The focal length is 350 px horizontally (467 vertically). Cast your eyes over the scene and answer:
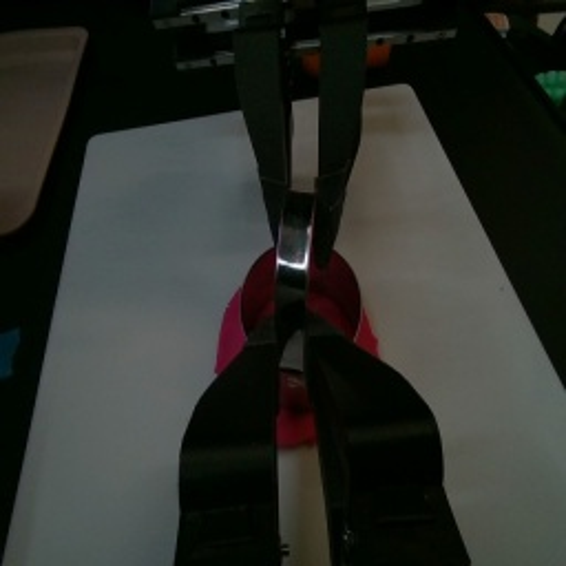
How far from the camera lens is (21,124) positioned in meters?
0.276

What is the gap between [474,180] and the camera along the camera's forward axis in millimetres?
234

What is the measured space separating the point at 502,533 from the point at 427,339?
0.074 metres

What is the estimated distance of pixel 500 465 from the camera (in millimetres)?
163

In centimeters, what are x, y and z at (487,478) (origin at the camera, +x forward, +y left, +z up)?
(16.1, -9.6, -6.9)

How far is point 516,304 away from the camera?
0.637 feet

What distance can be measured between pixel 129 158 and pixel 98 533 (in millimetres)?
185

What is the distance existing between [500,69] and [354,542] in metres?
0.323

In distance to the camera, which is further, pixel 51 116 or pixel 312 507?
pixel 51 116

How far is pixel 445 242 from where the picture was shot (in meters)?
0.213

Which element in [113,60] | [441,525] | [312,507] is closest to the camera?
[441,525]

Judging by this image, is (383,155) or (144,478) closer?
(144,478)

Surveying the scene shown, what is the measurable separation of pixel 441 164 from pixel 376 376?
189 millimetres

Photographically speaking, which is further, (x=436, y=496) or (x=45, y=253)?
(x=45, y=253)

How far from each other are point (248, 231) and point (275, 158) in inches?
2.46

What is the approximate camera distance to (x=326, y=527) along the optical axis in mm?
150

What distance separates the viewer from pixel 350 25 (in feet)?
0.489

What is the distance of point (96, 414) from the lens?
0.177 m

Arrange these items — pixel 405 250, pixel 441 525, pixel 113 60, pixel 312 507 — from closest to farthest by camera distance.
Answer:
pixel 441 525 → pixel 312 507 → pixel 405 250 → pixel 113 60

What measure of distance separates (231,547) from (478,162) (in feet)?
0.821

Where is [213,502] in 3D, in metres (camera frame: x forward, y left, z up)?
(0.070, 0.014, -0.034)

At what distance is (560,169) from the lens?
9.36 inches

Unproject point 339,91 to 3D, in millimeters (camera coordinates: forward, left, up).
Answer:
(156, -25, 65)
